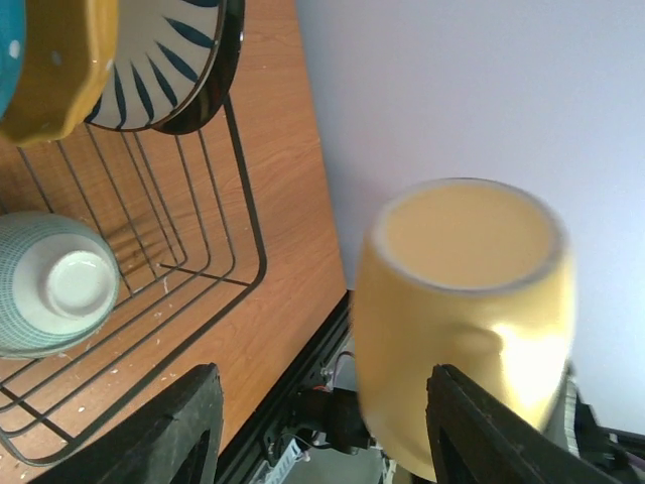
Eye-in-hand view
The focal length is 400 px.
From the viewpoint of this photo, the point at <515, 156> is 661 mm away.
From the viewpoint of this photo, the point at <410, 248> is 117 mm away.
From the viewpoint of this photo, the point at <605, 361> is 726 mm away.
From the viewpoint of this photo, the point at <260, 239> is 403 mm away.
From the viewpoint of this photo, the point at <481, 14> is 605 mm away.
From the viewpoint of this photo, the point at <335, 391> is 627 mm away.
